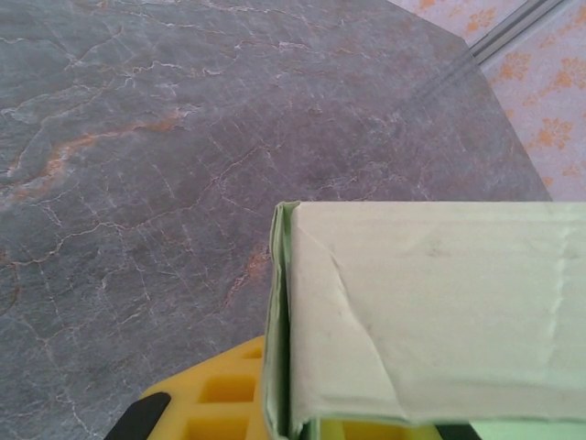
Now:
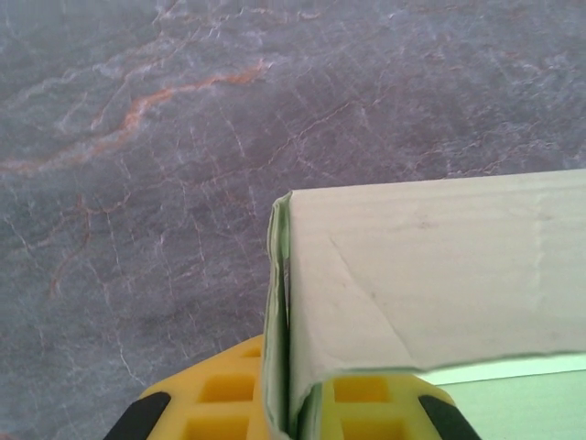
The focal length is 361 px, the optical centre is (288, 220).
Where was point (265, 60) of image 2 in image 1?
[180, 110]
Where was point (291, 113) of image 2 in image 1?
[210, 157]
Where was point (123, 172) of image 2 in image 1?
[52, 219]
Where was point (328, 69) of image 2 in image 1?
[235, 118]
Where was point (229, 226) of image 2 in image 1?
[169, 264]
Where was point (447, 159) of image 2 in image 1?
[337, 191]
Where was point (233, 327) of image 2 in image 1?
[187, 360]
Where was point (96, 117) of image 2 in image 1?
[13, 163]
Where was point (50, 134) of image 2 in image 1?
out of view
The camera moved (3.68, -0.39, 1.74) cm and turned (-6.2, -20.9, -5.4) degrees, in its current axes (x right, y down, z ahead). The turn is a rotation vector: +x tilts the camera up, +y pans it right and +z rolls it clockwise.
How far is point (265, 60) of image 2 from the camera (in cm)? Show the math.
Match in image 1: (180, 110)
Lens distortion: small
Corrected for the turn = (180, 110) rotated by (6.2, 20.9, 5.4) degrees = (326, 67)
Parallax in x = 326 - 265 = 61 px
Pixels from centre = 326 - 288 = 38 px
Depth = (focal length · move right - pixels from centre · move ahead) / parallax = (361 · 3.68 - 38 · 1.74) / 61 = (1328.48 - 66.12) / 61 = 1262.36 / 61 = 20.7 cm
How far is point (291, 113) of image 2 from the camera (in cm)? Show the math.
Match in image 1: (210, 157)
Lens distortion: small
Corrected for the turn = (210, 157) rotated by (6.2, 20.9, 5.4) degrees = (351, 115)
Parallax in x = 351 - 291 = 60 px
Pixels from centre = 351 - 288 = 63 px
Depth = (focal length · move right - pixels from centre · move ahead) / parallax = (361 · 3.68 - 63 · 1.74) / 60 = (1328.48 - 109.62) / 60 = 1218.86 / 60 = 20.3 cm
